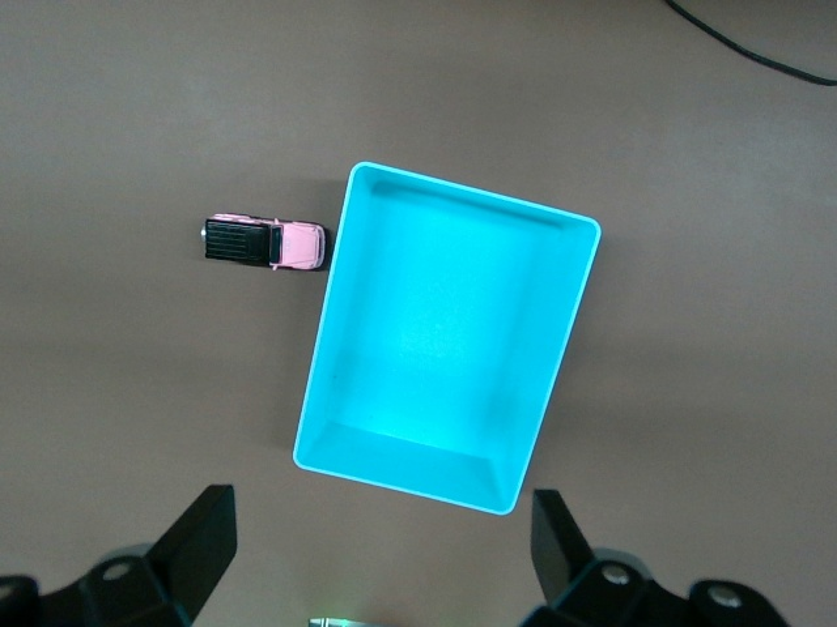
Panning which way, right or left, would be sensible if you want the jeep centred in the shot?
left

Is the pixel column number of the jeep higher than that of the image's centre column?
no

